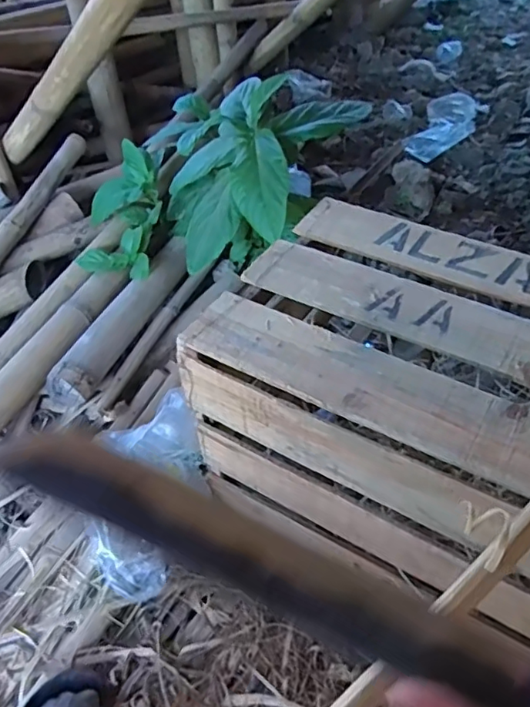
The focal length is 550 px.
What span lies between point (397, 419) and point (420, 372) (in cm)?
6.7

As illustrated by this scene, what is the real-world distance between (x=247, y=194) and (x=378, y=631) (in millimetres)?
872

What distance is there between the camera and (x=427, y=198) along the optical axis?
1.447 m

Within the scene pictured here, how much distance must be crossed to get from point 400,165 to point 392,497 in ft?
3.760

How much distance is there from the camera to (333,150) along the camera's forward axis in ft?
5.458

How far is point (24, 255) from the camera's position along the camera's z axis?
1.152 meters

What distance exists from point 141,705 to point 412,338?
541mm

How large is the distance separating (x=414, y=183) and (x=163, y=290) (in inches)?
29.98

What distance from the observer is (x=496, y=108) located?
178.0cm

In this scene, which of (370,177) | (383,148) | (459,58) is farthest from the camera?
(459,58)

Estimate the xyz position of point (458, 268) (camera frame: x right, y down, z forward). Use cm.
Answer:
(23.6, -10.4, 67.3)

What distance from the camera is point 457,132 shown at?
1.625 meters

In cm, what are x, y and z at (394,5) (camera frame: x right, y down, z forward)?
(52.8, -142.6, 225.7)

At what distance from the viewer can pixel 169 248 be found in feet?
3.900

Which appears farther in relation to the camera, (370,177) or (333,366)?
(370,177)

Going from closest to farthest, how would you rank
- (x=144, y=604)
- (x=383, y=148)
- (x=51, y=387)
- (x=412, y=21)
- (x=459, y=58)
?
1. (x=144, y=604)
2. (x=51, y=387)
3. (x=383, y=148)
4. (x=459, y=58)
5. (x=412, y=21)

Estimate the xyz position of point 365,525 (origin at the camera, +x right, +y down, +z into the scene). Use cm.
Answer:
(11.2, 19.2, 61.5)

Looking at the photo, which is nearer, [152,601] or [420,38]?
[152,601]

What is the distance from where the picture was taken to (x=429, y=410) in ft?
1.718

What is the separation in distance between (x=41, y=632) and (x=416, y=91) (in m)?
1.897

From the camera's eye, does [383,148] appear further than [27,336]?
Yes

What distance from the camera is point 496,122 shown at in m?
1.708

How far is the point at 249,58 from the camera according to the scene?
1703mm
